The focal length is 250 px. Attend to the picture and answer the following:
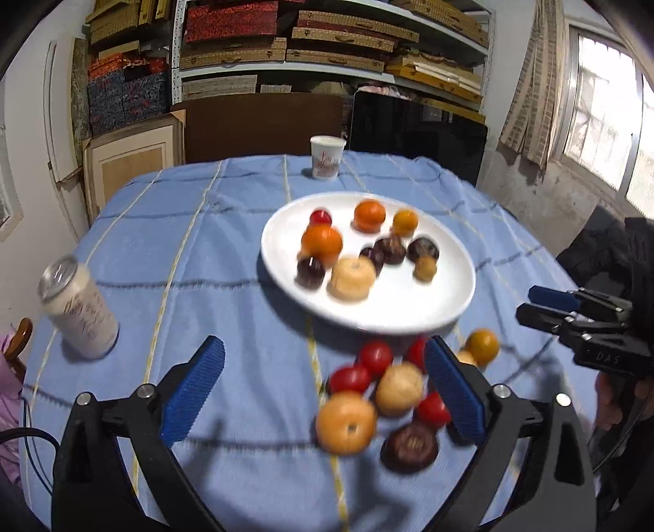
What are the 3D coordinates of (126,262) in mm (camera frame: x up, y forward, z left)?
(10, 262, 265)

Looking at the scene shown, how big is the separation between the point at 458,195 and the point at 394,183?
0.505ft

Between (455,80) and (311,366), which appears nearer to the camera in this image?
(311,366)

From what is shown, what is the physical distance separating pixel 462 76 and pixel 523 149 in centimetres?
60.2

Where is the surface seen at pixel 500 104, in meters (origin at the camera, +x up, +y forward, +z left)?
(1.139, 1.124, -1.228)

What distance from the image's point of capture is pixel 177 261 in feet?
0.909

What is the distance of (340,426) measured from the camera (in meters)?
0.140

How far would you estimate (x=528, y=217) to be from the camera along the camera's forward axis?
119.0 centimetres

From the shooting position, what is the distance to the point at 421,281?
0.935 feet

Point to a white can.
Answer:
(80, 305)

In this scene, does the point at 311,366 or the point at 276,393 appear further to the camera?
the point at 311,366

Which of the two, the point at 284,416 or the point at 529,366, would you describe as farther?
the point at 529,366

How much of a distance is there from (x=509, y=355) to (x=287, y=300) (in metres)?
0.260

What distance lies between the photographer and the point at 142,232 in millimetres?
313

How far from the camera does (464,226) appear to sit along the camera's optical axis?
0.403 m

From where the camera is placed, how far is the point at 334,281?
9.44 inches

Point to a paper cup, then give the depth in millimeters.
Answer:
(327, 157), 464 millimeters

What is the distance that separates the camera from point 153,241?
302 mm

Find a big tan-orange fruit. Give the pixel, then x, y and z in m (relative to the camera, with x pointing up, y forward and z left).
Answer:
[346, 421], at (-0.099, 0.142, -0.015)

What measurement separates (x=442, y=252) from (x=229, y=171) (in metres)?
0.462
